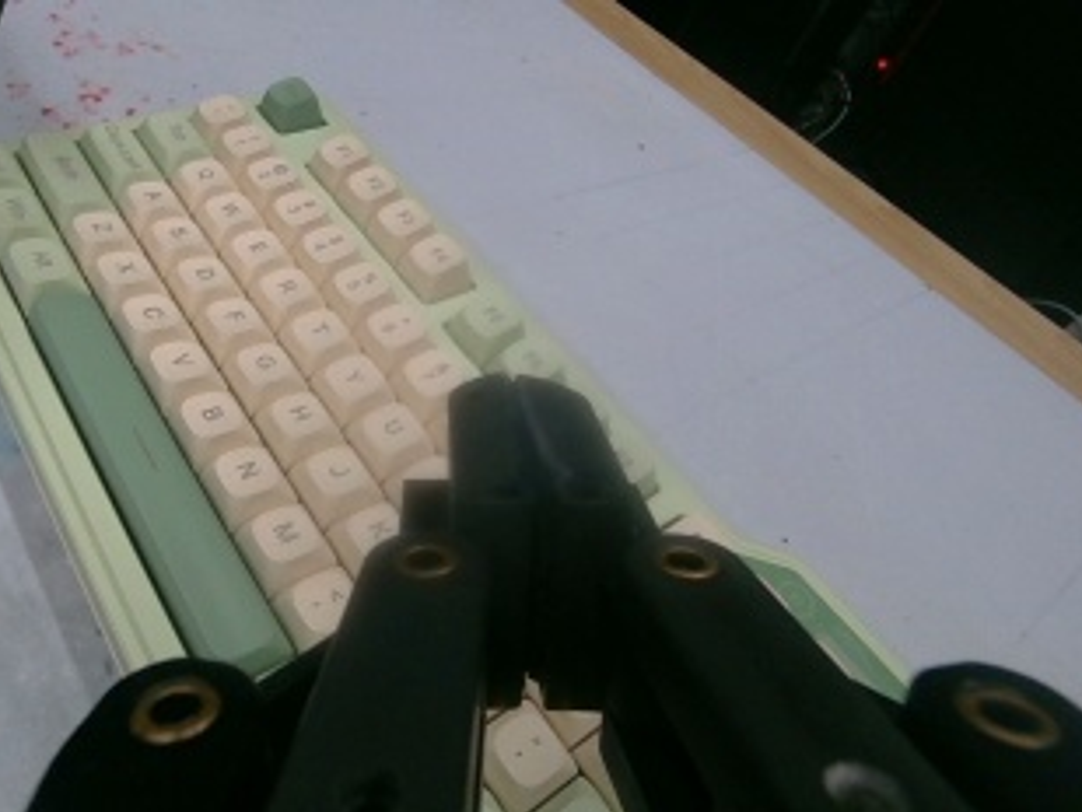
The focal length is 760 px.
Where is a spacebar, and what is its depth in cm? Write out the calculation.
Location: (225, 624)
Edge pixels: (118, 502), (185, 464)
Apparent size = √((185 − 118)² + (502 − 464)²) = 77 px
Physical size ≈ 1.7 cm
Depth = focal length × physical size / apparent size = 760 × 1.7 / 77 = 16.8 cm
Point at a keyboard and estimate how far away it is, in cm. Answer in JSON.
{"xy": [236, 309], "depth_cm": 21.0}
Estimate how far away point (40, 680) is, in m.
0.167
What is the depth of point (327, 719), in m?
0.055
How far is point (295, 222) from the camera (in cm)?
23.5
